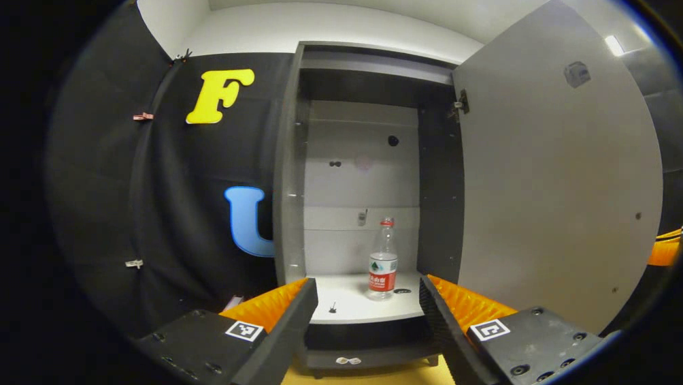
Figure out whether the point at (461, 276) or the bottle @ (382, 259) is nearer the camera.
I'd say the point at (461, 276).
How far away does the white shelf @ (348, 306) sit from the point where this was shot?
The camera is 40.7 centimeters from the white shelf @ (348, 306).
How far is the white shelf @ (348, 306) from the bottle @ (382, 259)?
approx 14.1 centimeters
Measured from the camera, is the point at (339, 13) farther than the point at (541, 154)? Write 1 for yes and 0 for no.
1
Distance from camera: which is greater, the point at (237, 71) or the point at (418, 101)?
The point at (237, 71) is deeper.
